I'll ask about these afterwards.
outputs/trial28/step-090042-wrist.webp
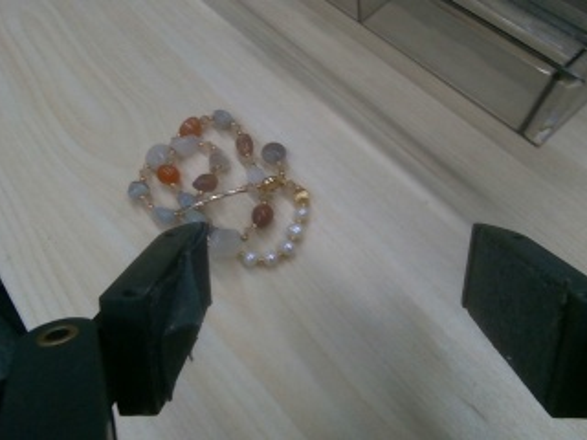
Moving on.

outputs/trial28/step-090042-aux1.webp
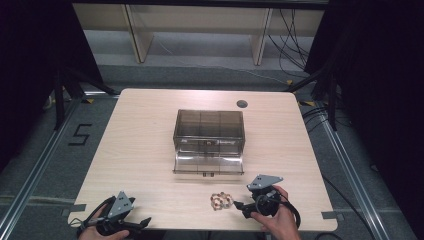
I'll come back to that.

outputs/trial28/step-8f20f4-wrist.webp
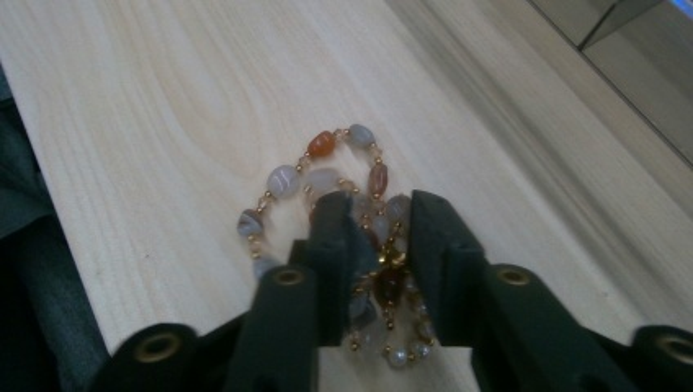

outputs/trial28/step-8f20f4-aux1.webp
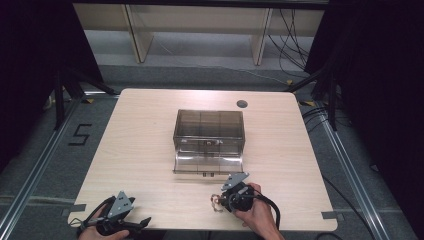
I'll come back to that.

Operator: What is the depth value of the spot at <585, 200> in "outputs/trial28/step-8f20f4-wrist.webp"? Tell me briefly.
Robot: That's 116 mm.
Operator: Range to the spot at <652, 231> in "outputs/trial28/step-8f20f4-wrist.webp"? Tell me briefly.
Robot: 112 mm from the camera.
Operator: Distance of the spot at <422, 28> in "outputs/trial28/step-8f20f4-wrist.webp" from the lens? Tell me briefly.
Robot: I'd say 137 mm.
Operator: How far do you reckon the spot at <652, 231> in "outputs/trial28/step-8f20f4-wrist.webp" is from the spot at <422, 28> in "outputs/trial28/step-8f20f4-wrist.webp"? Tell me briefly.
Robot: roughly 105 mm
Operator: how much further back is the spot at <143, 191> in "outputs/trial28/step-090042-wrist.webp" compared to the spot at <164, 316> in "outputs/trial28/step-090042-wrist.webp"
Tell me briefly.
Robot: The spot at <143, 191> in "outputs/trial28/step-090042-wrist.webp" is farther by 86 mm.
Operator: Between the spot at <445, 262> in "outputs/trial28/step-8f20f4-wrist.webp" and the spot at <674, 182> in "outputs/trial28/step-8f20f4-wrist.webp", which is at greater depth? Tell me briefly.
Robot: Farther: the spot at <674, 182> in "outputs/trial28/step-8f20f4-wrist.webp"
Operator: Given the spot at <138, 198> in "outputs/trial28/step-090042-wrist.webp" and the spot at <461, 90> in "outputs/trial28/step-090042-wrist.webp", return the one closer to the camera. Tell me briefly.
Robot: The closer one is the spot at <461, 90> in "outputs/trial28/step-090042-wrist.webp".
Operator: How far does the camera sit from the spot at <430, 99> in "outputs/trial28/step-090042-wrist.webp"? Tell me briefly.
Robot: It's about 166 mm away.
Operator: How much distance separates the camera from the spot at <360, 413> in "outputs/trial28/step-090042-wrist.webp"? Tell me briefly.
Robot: It's roughly 119 mm from the lens.
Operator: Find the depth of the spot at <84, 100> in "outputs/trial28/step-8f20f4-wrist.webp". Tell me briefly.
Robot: Close to 131 mm.
